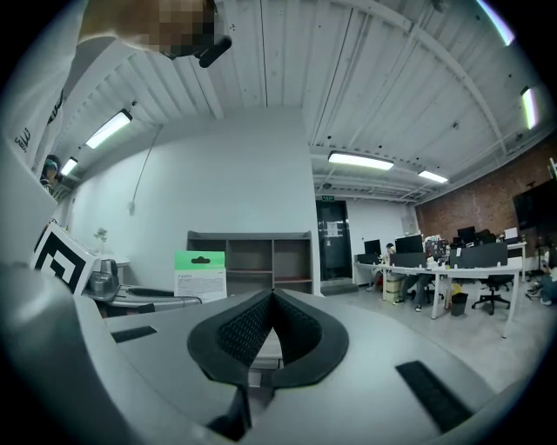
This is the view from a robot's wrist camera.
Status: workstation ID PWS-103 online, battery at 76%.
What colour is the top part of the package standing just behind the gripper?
The top part of the package is green.

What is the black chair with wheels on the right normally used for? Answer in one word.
Sitting

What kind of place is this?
An office or workshop space

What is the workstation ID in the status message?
PWS-103

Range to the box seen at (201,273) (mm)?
152 millimeters.

